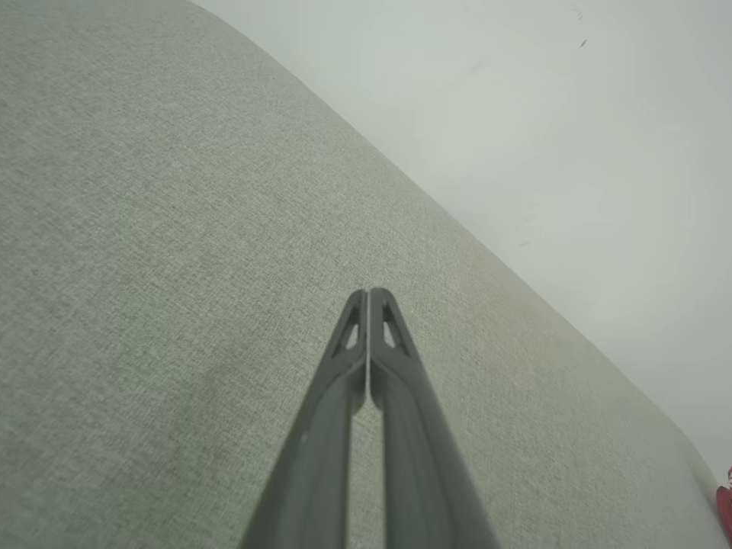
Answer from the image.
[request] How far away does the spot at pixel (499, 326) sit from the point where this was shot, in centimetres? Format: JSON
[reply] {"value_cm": 32.4}
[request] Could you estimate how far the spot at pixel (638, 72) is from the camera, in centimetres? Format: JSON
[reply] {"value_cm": 49.5}
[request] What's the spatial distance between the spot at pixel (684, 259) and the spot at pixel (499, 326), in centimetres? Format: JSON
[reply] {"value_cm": 51.1}
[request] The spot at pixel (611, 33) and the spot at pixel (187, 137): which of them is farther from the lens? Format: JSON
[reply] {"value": "spot at pixel (611, 33)"}
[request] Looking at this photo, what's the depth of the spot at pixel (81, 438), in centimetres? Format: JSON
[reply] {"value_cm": 11.7}
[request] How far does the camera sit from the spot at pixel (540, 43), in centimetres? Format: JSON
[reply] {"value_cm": 50.0}
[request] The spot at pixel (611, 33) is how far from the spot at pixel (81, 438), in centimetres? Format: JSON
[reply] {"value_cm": 66.4}
